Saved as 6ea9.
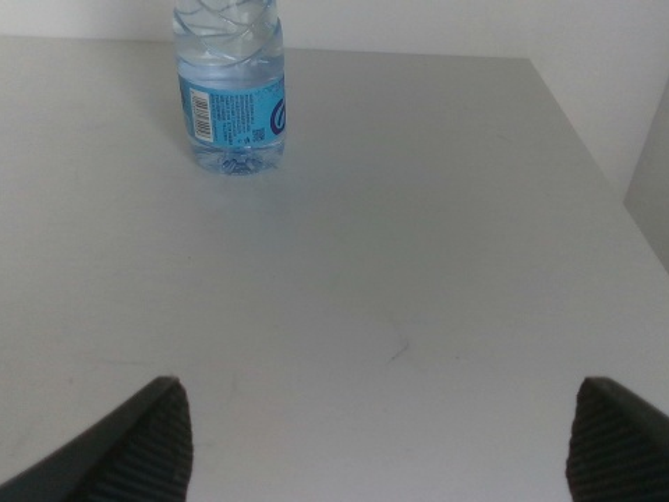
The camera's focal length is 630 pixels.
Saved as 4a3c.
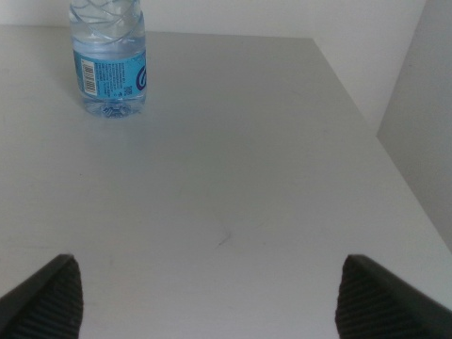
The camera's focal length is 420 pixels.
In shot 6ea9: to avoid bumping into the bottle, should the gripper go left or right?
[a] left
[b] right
b
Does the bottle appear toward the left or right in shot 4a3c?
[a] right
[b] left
b
